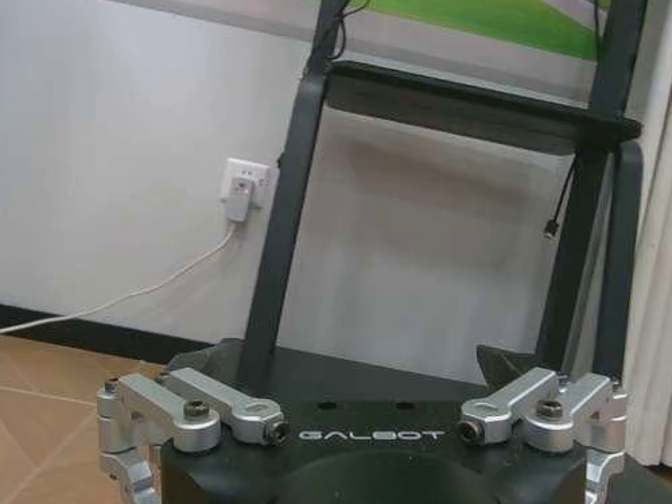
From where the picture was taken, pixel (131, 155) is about 40.9 inches away.
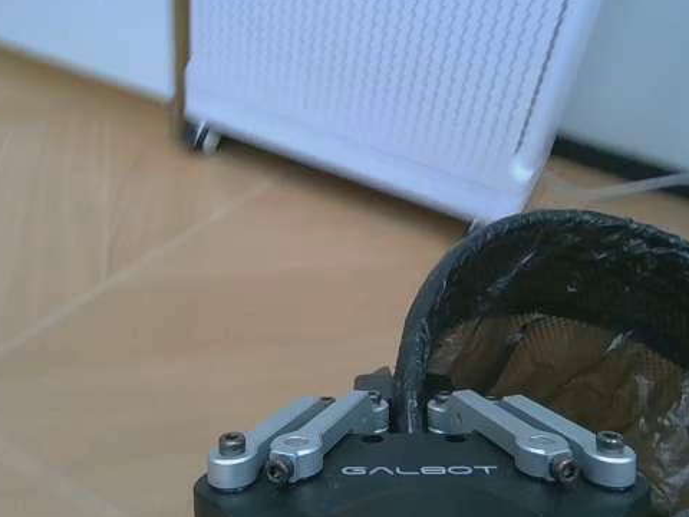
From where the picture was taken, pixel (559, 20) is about 25.0 inches away.
